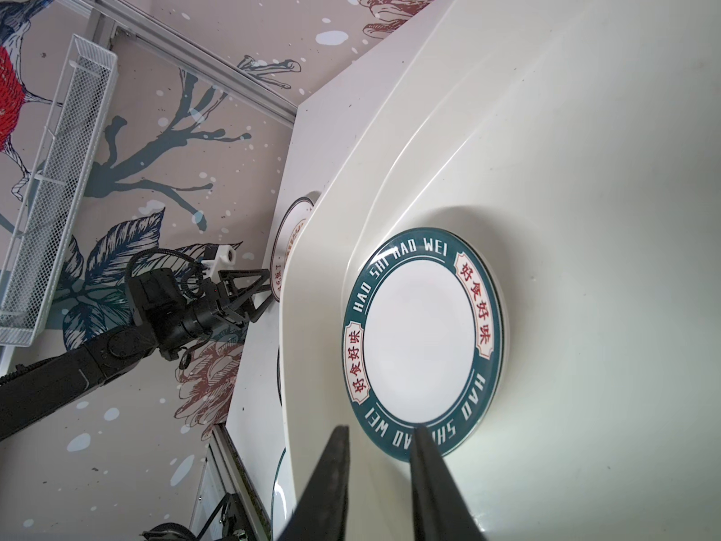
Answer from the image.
Input: Depth reading at the surface at (556, 345) (cm)?
Output: Looks like 19.7 cm.
Input: I need to know: is the surface at (514, 255) over 10 cm from the camera? (yes/no)
Output: Yes.
Input: Figure out whether the surface at (50, 261) or the surface at (143, 148) is nearer the camera.
Output: the surface at (50, 261)
Input: Check whether the distance from the camera to the surface at (702, 364) is below 30 cm. (yes/no)
Output: Yes.
Input: The surface at (181, 38) and the surface at (533, 395): which of them is farther from the lens?
Output: Farther: the surface at (181, 38)
